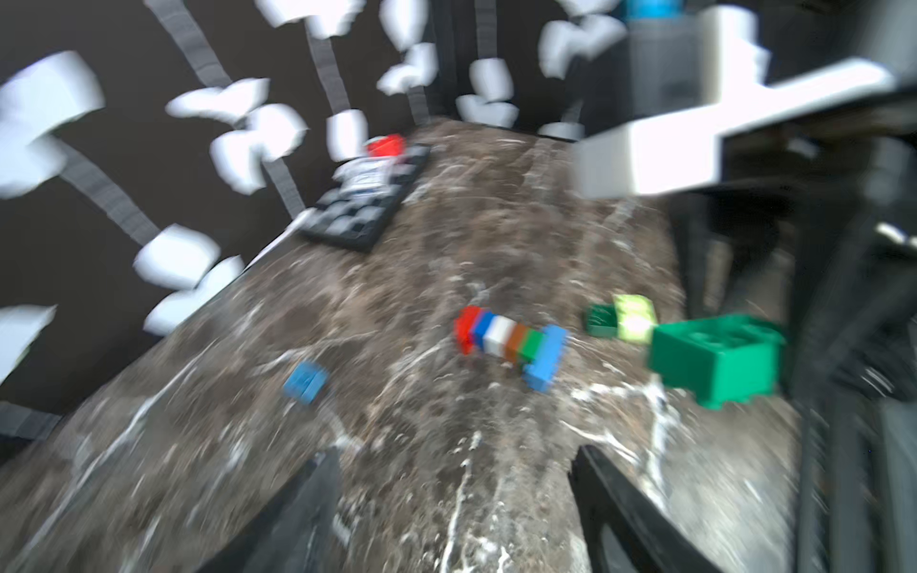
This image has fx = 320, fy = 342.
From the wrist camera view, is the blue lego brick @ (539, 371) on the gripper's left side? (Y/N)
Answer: N
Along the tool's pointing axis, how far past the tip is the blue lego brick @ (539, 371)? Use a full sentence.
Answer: Projected onto the approach axis, the distance from the fingertips to the blue lego brick @ (539, 371) comes to 0.194 m.
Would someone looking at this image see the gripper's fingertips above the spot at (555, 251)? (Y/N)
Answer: N.
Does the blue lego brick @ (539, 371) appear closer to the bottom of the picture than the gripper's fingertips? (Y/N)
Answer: N.
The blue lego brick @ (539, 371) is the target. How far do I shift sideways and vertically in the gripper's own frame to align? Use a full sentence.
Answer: In the end effector's frame, pointing the fingers straight at the blue lego brick @ (539, 371) calls for a shift of 0.093 m to the right and 0.143 m down.
